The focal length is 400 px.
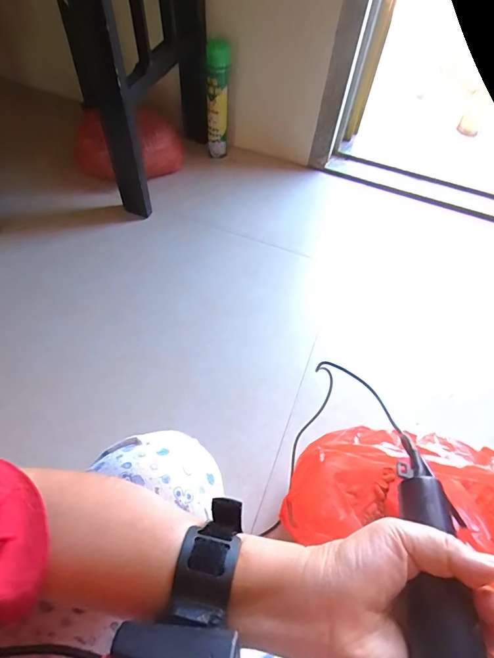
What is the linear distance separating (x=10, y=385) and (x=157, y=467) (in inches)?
40.91

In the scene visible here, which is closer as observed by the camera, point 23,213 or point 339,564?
point 339,564

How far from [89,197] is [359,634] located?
4.117ft

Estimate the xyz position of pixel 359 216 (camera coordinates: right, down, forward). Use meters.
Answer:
(0.377, -0.380, 1.341)

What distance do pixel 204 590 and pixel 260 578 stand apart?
34mm

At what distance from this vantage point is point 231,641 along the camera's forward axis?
0.696 feet

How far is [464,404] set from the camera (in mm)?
971

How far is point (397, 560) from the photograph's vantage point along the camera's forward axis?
24.1 centimetres

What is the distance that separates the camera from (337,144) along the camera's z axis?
1432 mm

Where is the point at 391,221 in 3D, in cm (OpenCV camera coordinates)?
(48.7, -36.1, 133.9)

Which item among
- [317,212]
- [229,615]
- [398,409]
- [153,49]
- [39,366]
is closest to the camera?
[229,615]

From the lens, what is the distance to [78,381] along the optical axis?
3.716 ft

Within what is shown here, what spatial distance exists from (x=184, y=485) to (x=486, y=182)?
2.112 meters

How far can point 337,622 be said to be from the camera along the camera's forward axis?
22.6 cm

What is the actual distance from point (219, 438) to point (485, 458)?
1.678 feet

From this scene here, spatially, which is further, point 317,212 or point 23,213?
point 317,212

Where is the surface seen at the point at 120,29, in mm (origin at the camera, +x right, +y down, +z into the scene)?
(-293, -694, 923)

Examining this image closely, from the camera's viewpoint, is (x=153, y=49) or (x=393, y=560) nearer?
(x=393, y=560)

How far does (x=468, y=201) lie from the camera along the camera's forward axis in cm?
144.1

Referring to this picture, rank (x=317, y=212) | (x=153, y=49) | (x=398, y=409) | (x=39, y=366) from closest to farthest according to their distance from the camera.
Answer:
(x=398, y=409) < (x=153, y=49) < (x=39, y=366) < (x=317, y=212)

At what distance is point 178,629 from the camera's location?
0.221 metres

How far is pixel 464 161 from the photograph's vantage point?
188.3 centimetres

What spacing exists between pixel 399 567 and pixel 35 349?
1144 mm
